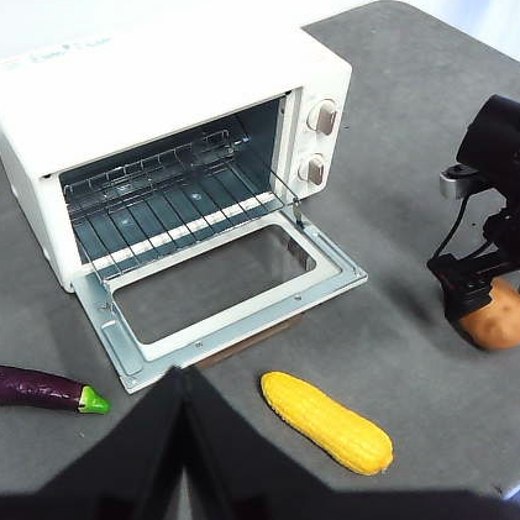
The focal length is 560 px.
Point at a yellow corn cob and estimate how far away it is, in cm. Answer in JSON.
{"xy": [325, 423], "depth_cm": 51.6}
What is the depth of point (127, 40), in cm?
63.5
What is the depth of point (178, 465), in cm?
11.2
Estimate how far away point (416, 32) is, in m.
1.02
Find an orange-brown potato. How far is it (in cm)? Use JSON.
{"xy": [498, 321], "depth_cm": 56.7}
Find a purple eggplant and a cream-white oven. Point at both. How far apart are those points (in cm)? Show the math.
Purple eggplant: at (17, 387), depth ≈ 55.3 cm
Cream-white oven: at (150, 85), depth ≈ 57.6 cm
Difference in the image plane ≈ 33.1 cm
Depth difference = 57.6 − 55.3 = 2.3 cm
Total distance = √(difference in the image plane² + depth difference²) = √(33.1² + 2.3²) = 33.2 cm
